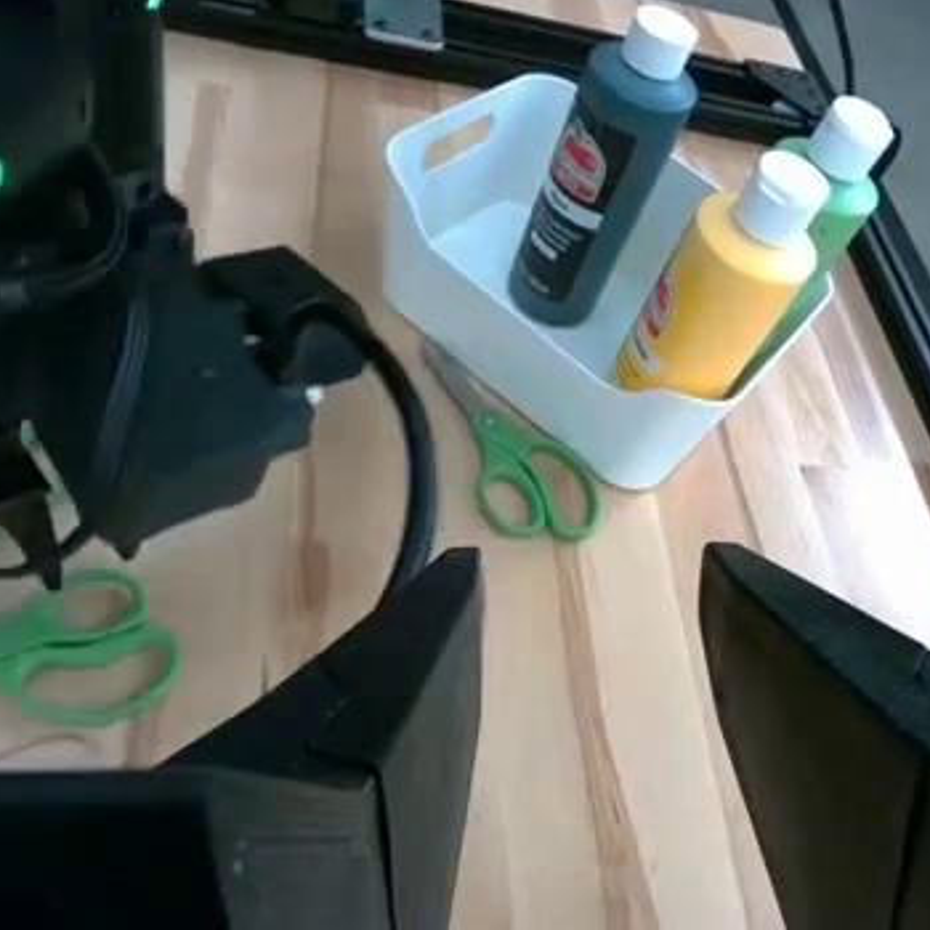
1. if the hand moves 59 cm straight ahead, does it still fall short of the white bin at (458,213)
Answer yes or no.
no
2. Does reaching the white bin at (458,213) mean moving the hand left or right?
left
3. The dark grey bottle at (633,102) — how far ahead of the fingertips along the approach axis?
28.9 cm
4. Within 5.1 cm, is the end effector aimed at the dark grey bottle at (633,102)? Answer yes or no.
no
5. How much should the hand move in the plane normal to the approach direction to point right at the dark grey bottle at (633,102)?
right by 3.3 cm and up by 6.5 cm
